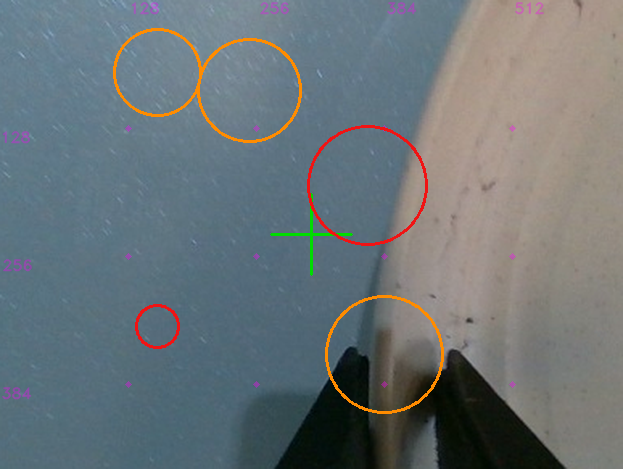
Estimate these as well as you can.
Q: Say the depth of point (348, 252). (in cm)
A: 12.4 centimetres
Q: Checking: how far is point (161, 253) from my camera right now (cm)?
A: 12.1 centimetres
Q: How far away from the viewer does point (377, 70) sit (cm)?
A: 12.2 centimetres
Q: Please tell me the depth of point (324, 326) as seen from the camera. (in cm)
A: 12.5 centimetres
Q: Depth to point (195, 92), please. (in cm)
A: 12.0 centimetres
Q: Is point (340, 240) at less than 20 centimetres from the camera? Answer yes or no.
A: yes
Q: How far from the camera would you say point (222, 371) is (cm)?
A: 12.4 centimetres
